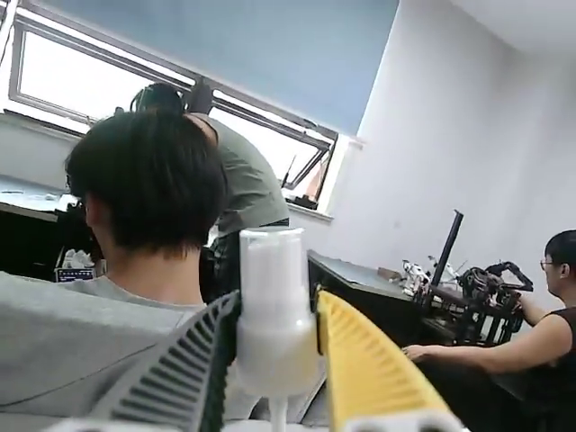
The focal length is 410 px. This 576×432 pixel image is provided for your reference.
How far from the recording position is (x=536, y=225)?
9.011 ft

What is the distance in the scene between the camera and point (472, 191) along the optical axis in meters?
2.932

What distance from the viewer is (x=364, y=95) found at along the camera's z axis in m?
2.384

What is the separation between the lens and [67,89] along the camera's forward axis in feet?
6.279

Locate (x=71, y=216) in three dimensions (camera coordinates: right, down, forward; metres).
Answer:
(-0.648, -0.003, 1.213)

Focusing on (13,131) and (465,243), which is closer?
(13,131)

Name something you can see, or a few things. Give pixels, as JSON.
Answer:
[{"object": "window", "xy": [81, 85]}]

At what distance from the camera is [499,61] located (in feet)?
9.177

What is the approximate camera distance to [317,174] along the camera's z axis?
2506mm

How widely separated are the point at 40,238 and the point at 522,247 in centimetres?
281.2

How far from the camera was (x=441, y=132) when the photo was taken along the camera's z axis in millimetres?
2755

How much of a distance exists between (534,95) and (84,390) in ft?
10.589

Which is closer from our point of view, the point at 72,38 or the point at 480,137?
the point at 72,38

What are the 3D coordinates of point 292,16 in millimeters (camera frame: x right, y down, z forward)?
(17, -1034, 2103)

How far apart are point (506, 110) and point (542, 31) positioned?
1.774 ft

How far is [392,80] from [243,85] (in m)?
0.989

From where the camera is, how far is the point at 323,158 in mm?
2497
